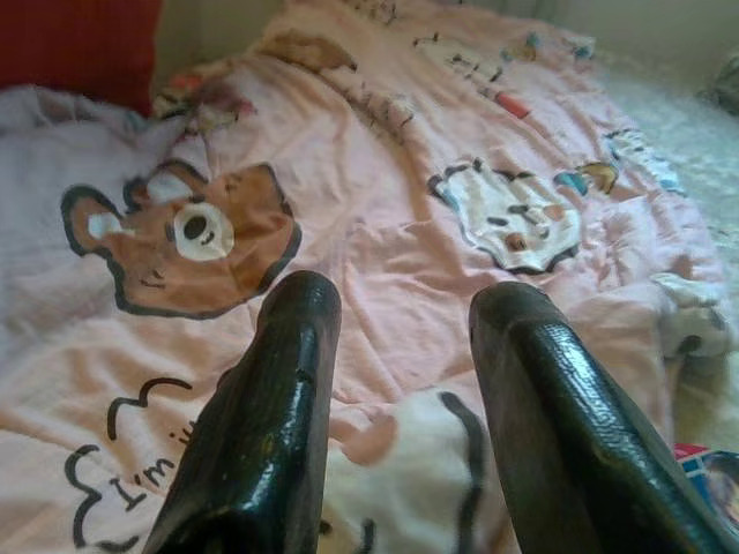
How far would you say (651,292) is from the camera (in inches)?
12.61

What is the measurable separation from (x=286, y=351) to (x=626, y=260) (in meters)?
0.505

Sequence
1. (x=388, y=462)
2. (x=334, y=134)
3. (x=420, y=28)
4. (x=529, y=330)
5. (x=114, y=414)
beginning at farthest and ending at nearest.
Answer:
(x=420, y=28), (x=334, y=134), (x=114, y=414), (x=388, y=462), (x=529, y=330)

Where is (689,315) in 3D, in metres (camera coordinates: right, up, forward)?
(0.245, -0.026, 0.357)

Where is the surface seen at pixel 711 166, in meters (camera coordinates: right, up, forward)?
(0.601, 0.204, 0.819)

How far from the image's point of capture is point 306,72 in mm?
674

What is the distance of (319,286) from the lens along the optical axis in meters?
0.097

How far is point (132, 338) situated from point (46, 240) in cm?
8.6

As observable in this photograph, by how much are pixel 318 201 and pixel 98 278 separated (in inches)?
8.18

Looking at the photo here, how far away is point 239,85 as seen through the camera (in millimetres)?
594

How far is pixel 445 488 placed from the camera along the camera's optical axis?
0.653 feet

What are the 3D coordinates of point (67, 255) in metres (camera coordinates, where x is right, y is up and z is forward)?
(-0.203, 0.017, 0.309)

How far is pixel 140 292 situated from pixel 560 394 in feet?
1.075

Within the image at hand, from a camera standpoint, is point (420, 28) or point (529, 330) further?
point (420, 28)

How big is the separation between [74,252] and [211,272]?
92 mm

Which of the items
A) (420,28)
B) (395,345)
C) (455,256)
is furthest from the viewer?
(420,28)

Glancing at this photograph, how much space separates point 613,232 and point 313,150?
14.09 inches

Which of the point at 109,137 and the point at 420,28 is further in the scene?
the point at 420,28

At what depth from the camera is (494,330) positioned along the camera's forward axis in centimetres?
8.6

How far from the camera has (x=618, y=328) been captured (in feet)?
0.932

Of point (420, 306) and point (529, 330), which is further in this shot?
point (420, 306)

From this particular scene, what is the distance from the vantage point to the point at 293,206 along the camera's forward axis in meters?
0.441

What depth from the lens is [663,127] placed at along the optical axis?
0.910 meters
